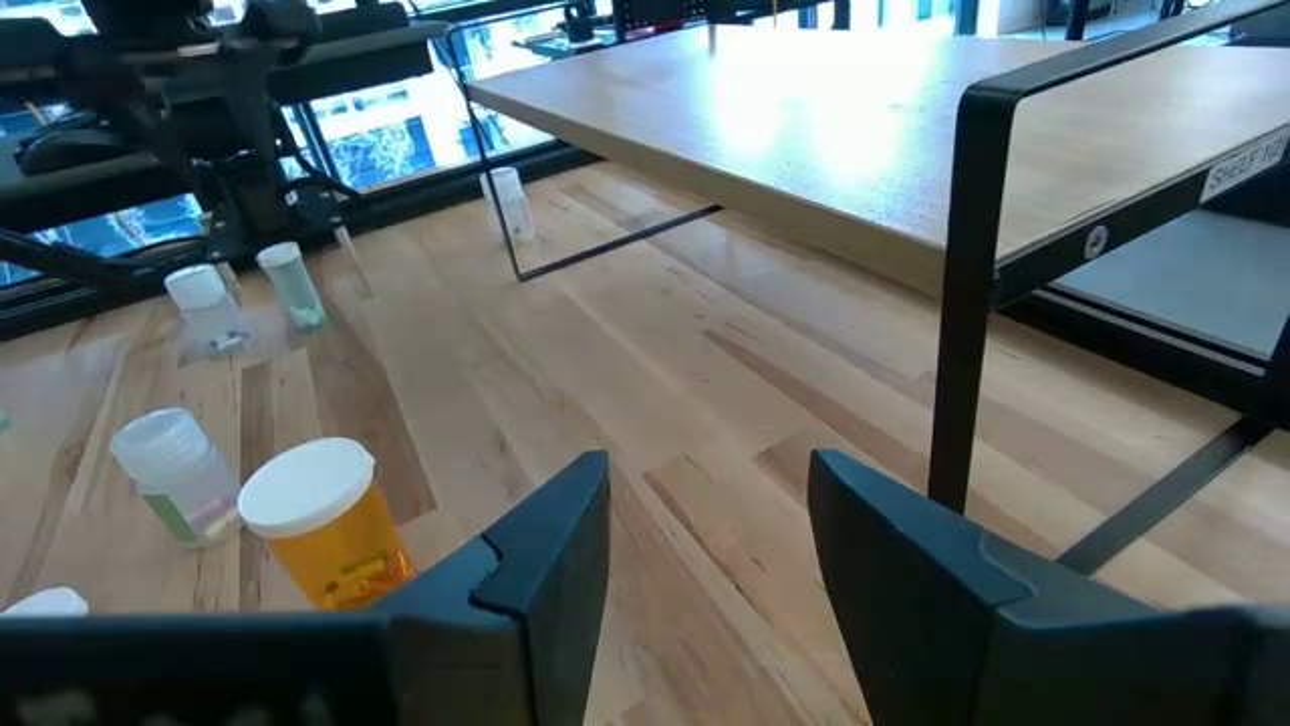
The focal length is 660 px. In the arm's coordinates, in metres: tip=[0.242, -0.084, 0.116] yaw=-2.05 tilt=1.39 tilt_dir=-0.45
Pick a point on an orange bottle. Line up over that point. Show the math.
Orange bottle: at (323, 519)
Spot straight below the gripper: below the picture
Error right in the picture ≈ -0.135 m
Error up in the picture ≈ 0.078 m
Picture right, in the arm's axes = (cos(yaw), sin(yaw)) = (cos(-2.05), sin(-2.05)) = (-0.461, -0.887)
Picture up, in the arm's axes = (-sin(yaw), cos(yaw)) = (0.887, -0.461)
Move = error right × picture right + error up × picture up = -0.135 × (-0.461, -0.887) + 0.078 × (0.887, -0.461) = (0.131, 0.084) m
Target = tip + move = (0.242, -0.084) + (0.131, 0.084) = (0.373, 0.000) m
Distance to move = √(0.131² + 0.084²) = 0.156 m
Lined up before moving (within 0.02 m)? 0.156 ≥ 0.02, so no
